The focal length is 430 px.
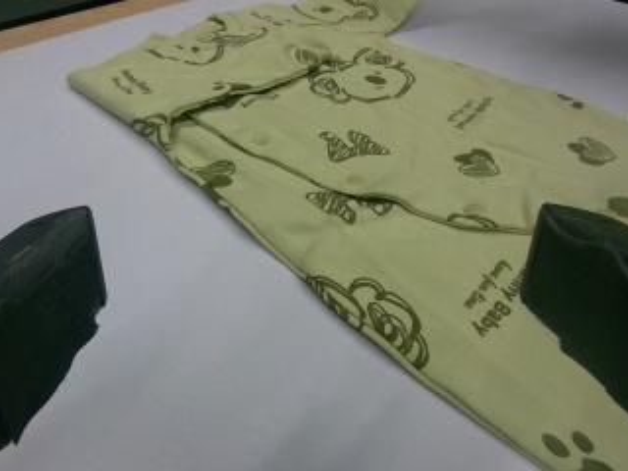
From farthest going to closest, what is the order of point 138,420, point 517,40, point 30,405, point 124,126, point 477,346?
point 517,40 > point 124,126 > point 477,346 > point 138,420 > point 30,405

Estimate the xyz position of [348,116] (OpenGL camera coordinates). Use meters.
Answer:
(0.022, 0.077, -0.280)

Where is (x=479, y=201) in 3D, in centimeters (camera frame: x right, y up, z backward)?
(8.5, 1.8, -22.6)

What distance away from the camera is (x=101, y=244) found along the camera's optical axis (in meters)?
0.191

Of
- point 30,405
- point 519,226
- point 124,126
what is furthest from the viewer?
point 124,126

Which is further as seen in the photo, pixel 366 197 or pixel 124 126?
pixel 124 126

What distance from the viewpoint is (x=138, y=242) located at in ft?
0.635

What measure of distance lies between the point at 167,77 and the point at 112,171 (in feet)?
0.297

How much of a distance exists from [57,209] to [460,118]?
0.249 meters

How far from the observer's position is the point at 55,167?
0.225 metres

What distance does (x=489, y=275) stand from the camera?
19.5 centimetres

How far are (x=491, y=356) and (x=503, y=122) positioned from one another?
17.9 centimetres

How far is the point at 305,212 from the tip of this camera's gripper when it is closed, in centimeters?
9.7

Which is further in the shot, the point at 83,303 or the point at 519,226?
the point at 519,226

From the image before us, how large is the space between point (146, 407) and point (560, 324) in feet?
0.419

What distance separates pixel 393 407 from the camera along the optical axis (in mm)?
152

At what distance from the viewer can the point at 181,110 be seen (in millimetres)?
252

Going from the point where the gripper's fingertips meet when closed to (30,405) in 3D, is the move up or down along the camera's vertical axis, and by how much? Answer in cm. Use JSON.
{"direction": "down", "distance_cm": 2.4}

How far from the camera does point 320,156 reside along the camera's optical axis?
24.3 cm

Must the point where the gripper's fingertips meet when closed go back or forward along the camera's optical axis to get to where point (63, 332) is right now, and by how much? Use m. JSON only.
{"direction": "back", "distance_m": 0.042}

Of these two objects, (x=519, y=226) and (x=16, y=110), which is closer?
(x=519, y=226)

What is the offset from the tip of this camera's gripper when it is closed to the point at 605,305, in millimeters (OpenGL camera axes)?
(46, -9, 40)

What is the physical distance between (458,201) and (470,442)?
119mm

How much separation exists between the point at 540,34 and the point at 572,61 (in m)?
0.061

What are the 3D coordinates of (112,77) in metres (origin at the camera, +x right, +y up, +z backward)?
(-0.138, 0.108, -0.281)

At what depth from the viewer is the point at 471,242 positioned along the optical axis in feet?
0.678

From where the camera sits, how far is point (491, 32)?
1.336 ft
